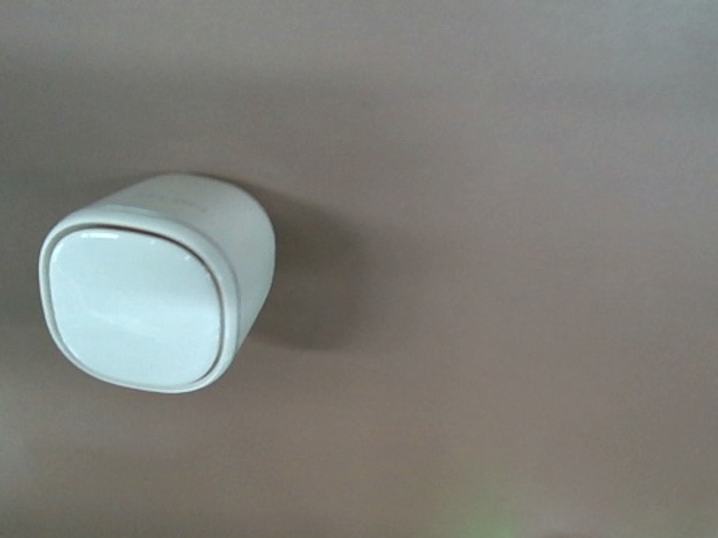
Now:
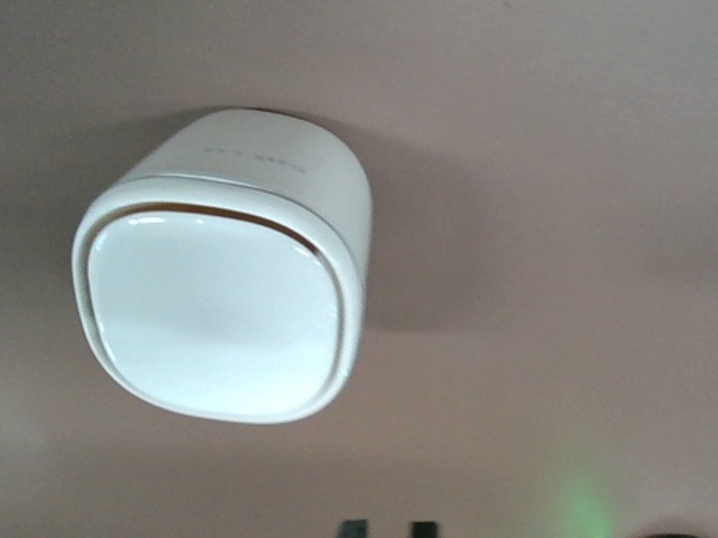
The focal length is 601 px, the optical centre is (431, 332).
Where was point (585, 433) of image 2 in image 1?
[469, 446]
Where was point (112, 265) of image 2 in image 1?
[65, 265]
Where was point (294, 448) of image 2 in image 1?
[228, 454]
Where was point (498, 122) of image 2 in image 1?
[367, 185]
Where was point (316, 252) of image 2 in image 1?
[202, 260]
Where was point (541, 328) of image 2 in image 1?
[420, 350]
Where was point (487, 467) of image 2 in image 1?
[390, 477]
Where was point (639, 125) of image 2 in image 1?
[472, 189]
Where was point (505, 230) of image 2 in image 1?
[382, 268]
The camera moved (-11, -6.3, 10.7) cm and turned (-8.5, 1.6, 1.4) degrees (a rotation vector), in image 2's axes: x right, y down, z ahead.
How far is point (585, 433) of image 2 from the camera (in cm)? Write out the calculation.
In image 1: (469, 446)
Lens distortion: small
Without the rotation = (469, 446) rotated by (8.5, -1.6, -1.4) degrees = (453, 355)
Disparity in x = 453 - 585 = -132 px
Pixels from centre = 453 - 431 = 22 px
Depth = (focal length * move right - pixels from centre * move ahead) / disparity = (601 * (-11) - 22 * 10.7) / (-132) = (-6611 - 235.4) / (-132) = -6846.4 / (-132) = 51.9 cm
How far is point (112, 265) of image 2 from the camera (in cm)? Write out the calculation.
In image 1: (65, 265)
Lens distortion: small
Without the rotation = (65, 265) rotated by (8.5, -1.6, -1.4) degrees = (28, 180)
Disparity in y = 180 - 265 = -85 px
Pixels from centre = 180 - 332 = -152 px
Depth = (focal length * move down - pixels from centre * move ahead) / disparity = (601 * (-6.3) - (-152) * 10.7) / (-85) = (-3786.3 - (-1626.4)) / (-85) = -2159.9 / (-85) = 25.4 cm
